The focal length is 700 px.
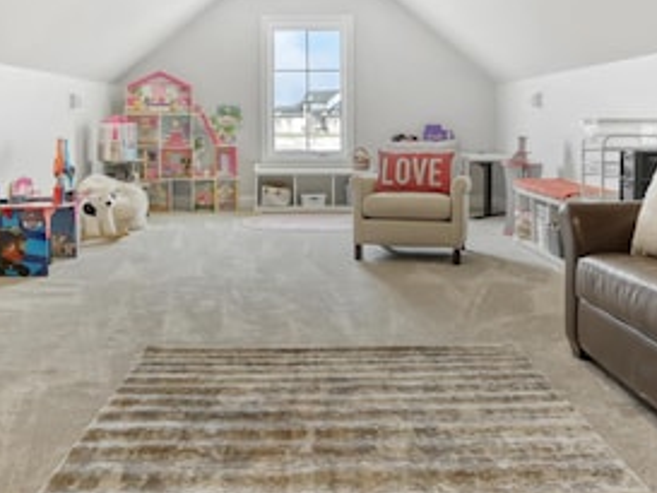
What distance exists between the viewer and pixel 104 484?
195cm

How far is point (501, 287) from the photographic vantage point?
13.8 feet

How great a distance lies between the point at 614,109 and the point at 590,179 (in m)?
0.62

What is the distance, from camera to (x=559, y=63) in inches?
230

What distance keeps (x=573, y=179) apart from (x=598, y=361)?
328 cm

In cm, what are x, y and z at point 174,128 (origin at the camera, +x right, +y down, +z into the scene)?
(-176, -137, 782)

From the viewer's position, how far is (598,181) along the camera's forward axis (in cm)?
534

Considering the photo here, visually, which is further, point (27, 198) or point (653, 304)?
point (27, 198)

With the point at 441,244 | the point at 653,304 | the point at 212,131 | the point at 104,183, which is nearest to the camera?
the point at 653,304

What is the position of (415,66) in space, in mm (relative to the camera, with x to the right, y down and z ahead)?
(1014, -2142, 7981)

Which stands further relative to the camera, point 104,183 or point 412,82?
point 412,82

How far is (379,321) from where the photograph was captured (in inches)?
138

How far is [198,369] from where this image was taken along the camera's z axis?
2.82 m

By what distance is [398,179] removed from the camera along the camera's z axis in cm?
532

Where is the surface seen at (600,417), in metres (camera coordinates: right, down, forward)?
(0.89, 0.55, 2.40)

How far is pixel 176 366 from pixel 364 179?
8.47 ft

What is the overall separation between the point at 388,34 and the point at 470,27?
4.97ft

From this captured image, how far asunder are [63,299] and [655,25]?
3780 millimetres

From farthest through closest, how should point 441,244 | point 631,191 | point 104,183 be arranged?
1. point 104,183
2. point 441,244
3. point 631,191

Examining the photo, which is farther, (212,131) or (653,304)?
(212,131)

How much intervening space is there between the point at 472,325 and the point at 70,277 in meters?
2.55

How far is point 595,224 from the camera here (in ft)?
9.58

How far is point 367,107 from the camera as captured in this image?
8.08 metres
